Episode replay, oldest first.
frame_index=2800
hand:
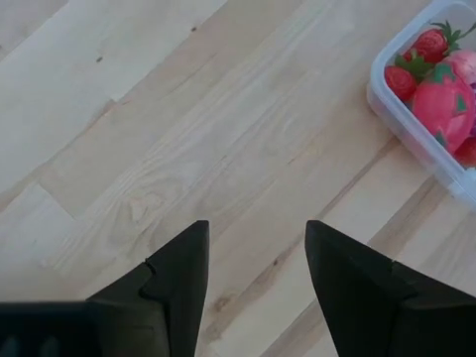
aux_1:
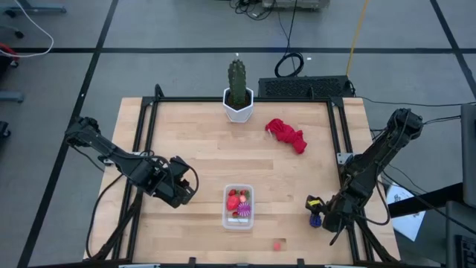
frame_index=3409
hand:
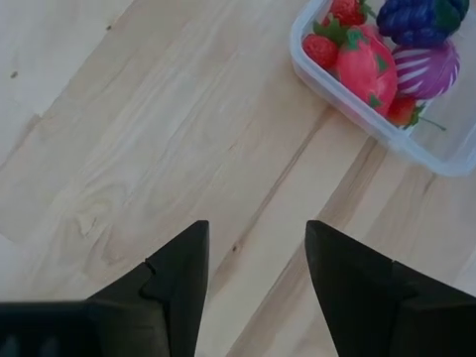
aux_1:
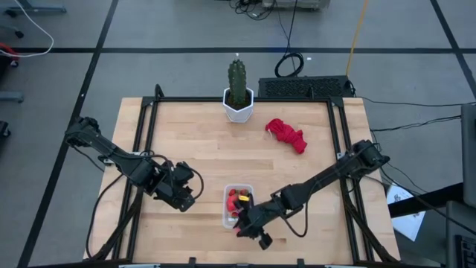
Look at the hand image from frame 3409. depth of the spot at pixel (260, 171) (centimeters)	27
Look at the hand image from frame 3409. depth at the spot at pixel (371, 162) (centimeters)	29
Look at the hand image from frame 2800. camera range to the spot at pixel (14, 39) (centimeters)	27
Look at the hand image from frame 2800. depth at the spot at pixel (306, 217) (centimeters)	27
